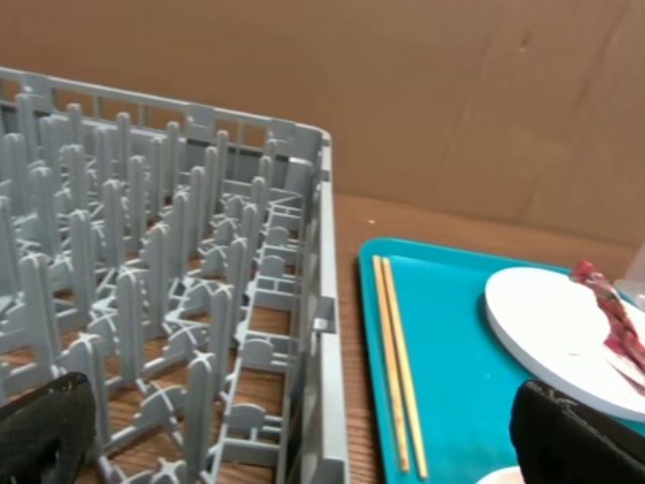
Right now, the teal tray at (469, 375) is 29.2 centimetres from the gripper tips.
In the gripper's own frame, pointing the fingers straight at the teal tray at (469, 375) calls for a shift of 13.1 centimetres to the right and 17.5 centimetres down.
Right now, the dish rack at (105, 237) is 30.3 centimetres from the gripper tips.
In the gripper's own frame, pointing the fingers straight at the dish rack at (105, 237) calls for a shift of 16.0 centimetres to the left and 7.8 centimetres down.
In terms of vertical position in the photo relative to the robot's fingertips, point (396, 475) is further down.
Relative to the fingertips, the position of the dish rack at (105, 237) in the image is higher.
